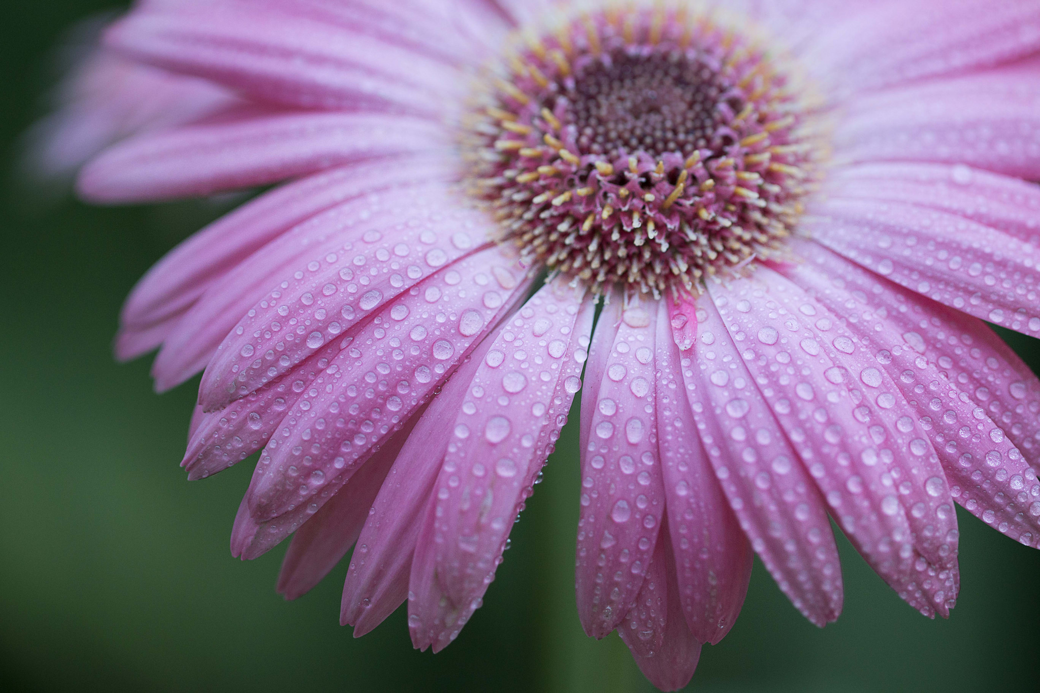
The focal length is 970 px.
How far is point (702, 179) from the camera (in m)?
0.09
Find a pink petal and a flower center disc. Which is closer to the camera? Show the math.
Pink petal: at (496, 457), depth ≈ 7.1 cm
Flower center disc: at (641, 149), depth ≈ 9.6 cm
Comparison: 7.1 < 9.6
Closer to the camera: pink petal
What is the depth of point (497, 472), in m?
0.07
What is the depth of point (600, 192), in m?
0.09
